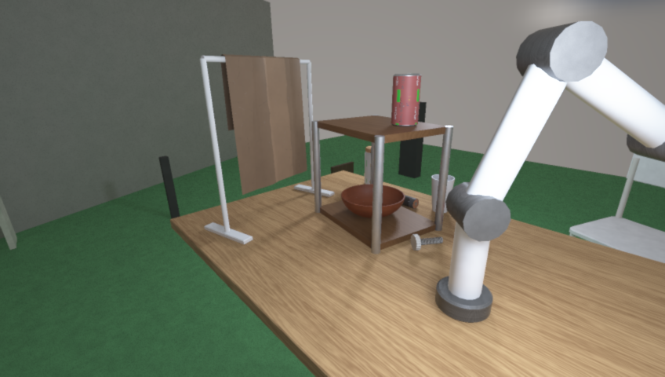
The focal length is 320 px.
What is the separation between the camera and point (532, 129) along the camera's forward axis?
448 mm

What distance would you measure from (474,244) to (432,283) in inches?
6.74

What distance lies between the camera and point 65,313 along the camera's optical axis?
6.066 ft

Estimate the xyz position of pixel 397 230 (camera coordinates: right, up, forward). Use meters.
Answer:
(0.170, -0.109, 0.827)

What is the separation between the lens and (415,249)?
2.480ft

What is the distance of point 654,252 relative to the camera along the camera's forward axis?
4.961ft

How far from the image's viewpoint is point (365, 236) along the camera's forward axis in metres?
0.80

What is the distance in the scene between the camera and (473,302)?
0.54m

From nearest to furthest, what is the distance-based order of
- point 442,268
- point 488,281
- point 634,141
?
point 634,141 < point 488,281 < point 442,268

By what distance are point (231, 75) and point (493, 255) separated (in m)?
0.75

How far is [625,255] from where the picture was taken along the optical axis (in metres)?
0.73

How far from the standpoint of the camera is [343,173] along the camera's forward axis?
136.0 cm

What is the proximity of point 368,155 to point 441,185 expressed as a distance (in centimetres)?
39.7

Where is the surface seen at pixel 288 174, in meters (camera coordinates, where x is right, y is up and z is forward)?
(-0.139, 0.043, 0.997)

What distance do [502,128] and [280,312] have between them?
0.48 meters

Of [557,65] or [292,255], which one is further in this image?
[292,255]

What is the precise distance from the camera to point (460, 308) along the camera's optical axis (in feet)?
1.75

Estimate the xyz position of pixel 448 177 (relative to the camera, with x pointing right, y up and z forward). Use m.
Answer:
(0.355, 0.032, 0.970)

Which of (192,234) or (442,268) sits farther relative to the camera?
(192,234)

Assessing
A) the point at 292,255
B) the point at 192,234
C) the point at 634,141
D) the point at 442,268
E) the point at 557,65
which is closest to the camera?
the point at 557,65

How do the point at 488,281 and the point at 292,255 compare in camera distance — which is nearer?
the point at 488,281

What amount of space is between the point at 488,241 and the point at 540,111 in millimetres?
209

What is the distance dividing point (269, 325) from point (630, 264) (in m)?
0.78
